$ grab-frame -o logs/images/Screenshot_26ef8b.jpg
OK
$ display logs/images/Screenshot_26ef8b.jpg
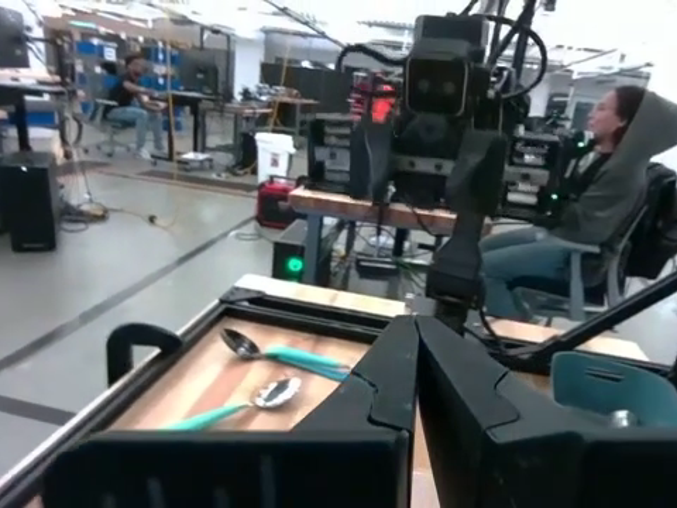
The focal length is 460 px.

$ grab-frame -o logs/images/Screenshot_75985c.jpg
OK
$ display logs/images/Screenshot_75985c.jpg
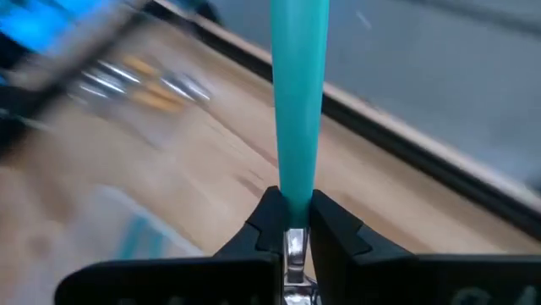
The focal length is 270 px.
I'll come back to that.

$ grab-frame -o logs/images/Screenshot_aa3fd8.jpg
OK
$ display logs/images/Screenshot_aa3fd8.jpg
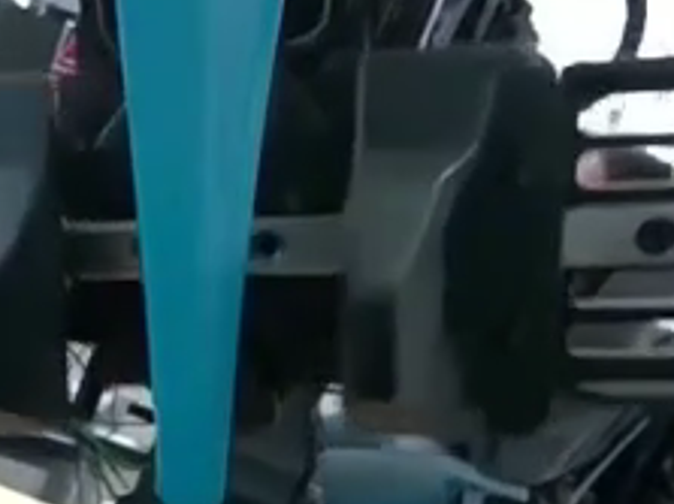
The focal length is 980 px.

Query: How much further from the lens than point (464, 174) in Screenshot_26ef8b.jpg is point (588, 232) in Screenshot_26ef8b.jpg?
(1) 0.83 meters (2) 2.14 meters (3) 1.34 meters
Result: (3)
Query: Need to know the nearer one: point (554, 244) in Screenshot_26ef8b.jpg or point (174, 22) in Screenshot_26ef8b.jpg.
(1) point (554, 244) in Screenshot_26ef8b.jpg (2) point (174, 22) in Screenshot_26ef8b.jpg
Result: (1)
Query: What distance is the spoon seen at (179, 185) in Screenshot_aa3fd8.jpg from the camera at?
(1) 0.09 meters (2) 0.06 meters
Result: (1)
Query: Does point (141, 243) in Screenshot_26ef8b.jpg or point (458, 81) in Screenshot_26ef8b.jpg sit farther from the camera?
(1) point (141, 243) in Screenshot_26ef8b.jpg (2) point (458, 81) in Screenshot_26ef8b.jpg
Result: (1)
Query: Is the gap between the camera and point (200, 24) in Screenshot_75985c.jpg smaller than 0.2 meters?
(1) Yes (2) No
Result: (2)
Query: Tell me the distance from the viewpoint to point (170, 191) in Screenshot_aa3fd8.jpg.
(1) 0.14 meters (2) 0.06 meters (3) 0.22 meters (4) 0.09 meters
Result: (4)
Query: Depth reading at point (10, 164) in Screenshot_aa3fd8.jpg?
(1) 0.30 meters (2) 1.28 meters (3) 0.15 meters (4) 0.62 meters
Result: (3)
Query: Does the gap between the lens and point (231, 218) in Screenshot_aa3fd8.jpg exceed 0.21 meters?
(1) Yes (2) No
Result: (2)
